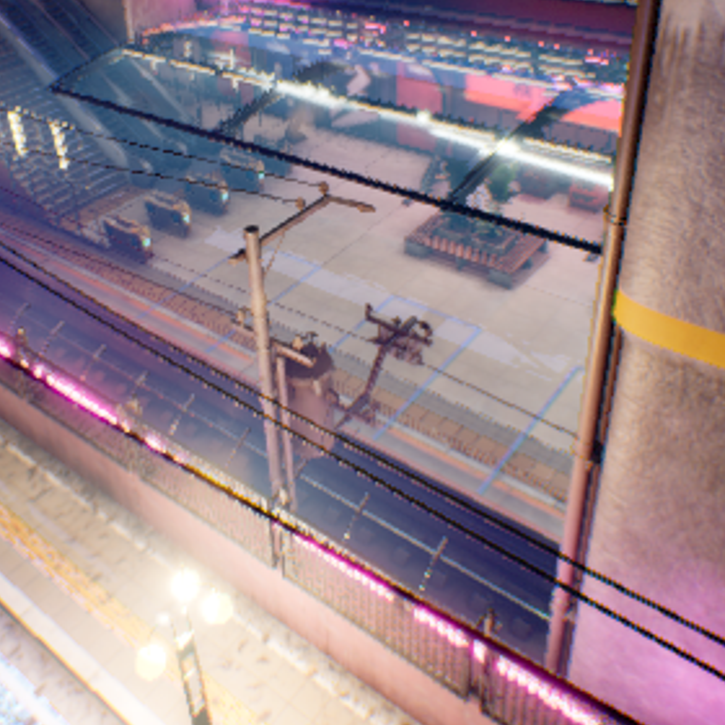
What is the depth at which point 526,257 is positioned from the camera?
27.2 m

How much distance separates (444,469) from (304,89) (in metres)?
10.9

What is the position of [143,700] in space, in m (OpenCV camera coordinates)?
(-2.58, 3.81, 10.11)

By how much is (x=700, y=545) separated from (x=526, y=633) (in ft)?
38.0

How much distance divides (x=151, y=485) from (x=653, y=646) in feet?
20.0

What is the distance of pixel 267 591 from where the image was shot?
1066 cm

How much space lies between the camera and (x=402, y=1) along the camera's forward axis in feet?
102

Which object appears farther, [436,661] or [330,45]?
[330,45]

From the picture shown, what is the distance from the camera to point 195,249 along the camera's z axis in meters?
29.0

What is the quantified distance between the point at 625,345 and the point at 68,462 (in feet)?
28.3

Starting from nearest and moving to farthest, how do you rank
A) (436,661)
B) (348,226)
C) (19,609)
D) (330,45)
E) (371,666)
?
(436,661), (371,666), (19,609), (330,45), (348,226)

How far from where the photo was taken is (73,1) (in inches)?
1383

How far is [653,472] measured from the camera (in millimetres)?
8234

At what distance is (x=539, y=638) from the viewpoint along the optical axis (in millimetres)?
19186

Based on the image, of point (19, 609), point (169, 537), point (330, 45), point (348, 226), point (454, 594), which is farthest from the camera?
point (348, 226)

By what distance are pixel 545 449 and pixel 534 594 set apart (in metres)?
3.40

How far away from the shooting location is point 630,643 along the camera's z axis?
975cm

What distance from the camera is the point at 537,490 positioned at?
67.6 feet

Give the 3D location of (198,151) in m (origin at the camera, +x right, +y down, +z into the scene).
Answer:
(-7.40, -9.46, 35.43)

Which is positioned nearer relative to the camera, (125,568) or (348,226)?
(125,568)

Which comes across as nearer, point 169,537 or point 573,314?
point 169,537

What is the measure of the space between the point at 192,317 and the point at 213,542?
1586cm

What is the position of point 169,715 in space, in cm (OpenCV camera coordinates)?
(-224, 391, 998)
